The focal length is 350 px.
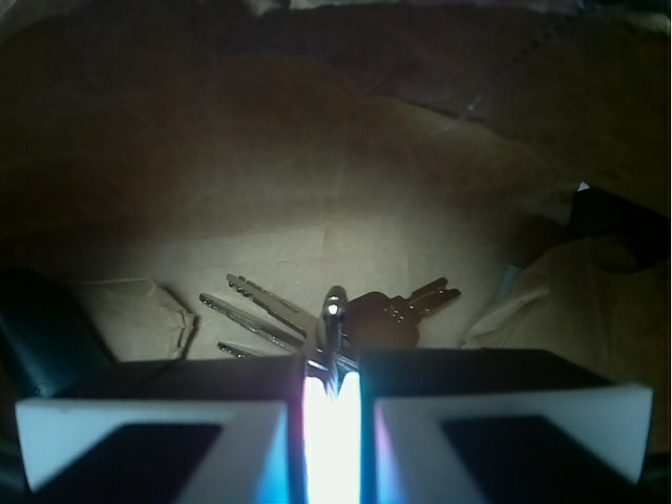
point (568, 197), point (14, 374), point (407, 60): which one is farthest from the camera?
point (568, 197)

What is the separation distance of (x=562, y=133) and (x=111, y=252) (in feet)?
0.446

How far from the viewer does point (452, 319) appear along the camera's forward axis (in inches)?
4.72

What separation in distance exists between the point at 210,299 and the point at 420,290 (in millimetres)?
74

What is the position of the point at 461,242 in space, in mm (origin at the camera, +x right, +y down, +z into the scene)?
(51, -5, 123)

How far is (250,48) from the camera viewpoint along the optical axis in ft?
0.254

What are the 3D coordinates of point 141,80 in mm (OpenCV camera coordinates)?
(-42, -42, 78)

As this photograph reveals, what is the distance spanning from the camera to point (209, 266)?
0.122 meters

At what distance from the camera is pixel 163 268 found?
0.397 feet

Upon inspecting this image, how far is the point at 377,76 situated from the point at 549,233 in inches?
3.39

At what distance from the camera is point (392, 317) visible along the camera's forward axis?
4.74 inches

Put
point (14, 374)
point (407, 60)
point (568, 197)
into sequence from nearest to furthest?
point (407, 60), point (14, 374), point (568, 197)

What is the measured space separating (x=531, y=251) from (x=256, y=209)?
0.099 meters

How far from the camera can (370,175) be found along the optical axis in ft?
0.380

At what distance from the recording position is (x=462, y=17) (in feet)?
0.208

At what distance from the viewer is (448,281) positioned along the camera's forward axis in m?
0.122

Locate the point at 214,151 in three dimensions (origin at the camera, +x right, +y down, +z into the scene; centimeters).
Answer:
(-3.2, -3.2, 10.5)

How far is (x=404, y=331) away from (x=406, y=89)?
7.6cm

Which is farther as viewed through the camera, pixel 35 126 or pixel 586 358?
pixel 586 358

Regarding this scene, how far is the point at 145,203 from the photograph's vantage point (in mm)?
115

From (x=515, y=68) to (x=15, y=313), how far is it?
14.6 centimetres

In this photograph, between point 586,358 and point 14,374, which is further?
point 586,358

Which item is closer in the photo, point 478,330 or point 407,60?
point 407,60
